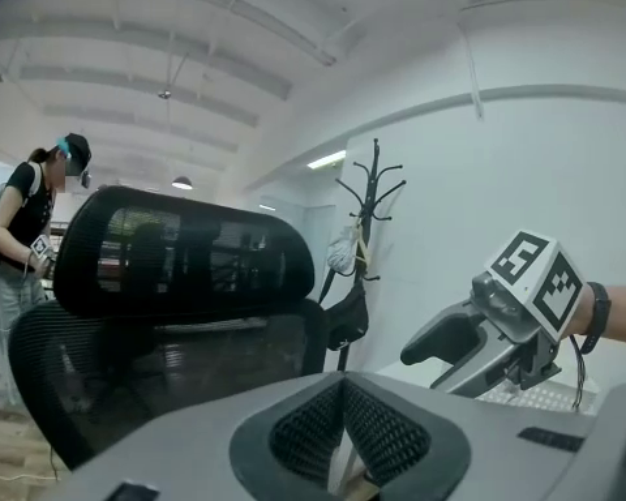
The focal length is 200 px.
From where the picture was taken, the point at (x=377, y=364) is about 105.0 cm away.
The distance from the camera to the point at (x=425, y=182) comes out to 96.8 cm.
From the lens, the point at (x=287, y=135) is about 246.8 cm away.
By my estimate, the point at (x=365, y=145) is 136.7 cm from the camera.
